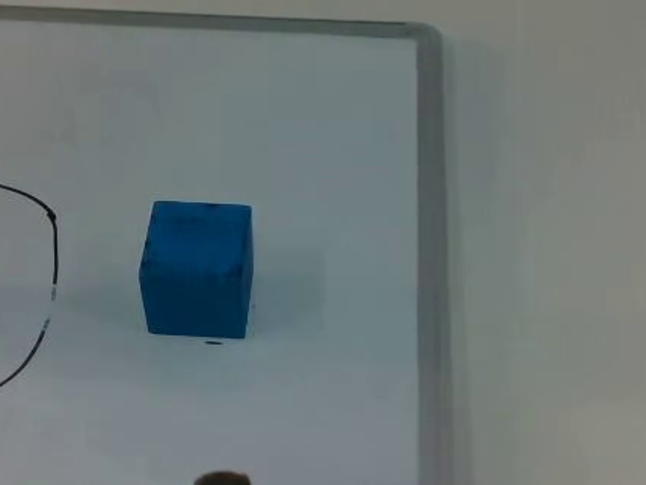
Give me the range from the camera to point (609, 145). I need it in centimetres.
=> 56.9 cm
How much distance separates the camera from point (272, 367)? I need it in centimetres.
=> 45.1 cm
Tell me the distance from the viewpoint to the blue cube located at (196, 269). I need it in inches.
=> 16.9 in
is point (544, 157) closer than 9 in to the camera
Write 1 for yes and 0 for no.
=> 0
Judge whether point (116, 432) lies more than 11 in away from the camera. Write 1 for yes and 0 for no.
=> 1
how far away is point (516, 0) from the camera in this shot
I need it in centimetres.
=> 67.1 cm
